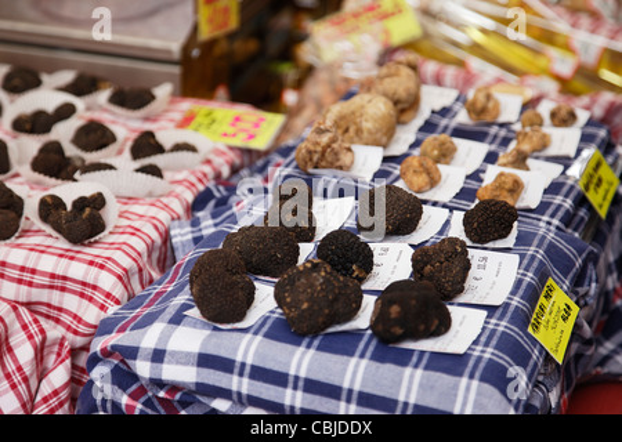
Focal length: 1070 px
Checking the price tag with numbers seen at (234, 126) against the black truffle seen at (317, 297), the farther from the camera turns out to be the price tag with numbers.
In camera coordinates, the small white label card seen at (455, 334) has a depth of 23.5 in.
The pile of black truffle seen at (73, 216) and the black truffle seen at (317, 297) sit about 7.9 in from each other.
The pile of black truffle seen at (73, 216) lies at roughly 27.7 in from the camera.
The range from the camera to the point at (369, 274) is 25.5 in.
